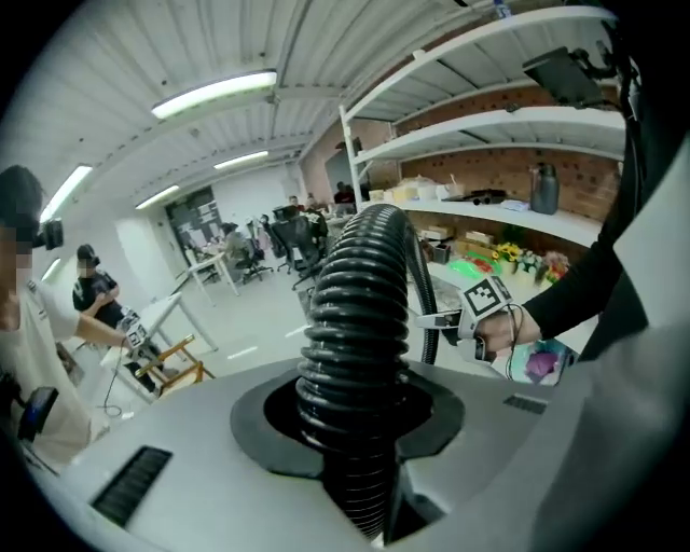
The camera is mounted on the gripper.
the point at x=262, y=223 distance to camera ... 2.65 metres
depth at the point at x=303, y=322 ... 1.73 metres
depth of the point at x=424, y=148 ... 1.02 metres
